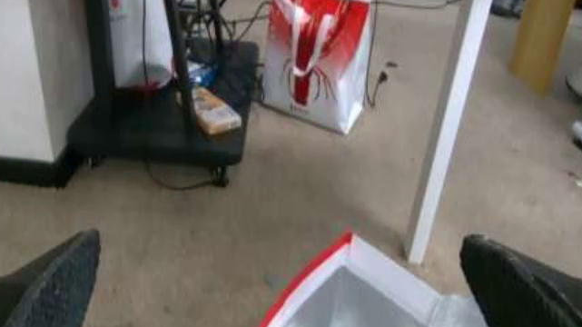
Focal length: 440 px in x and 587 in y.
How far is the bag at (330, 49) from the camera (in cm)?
126.8
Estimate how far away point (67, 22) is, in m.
1.01
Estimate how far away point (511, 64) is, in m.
1.76
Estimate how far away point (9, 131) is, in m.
0.99
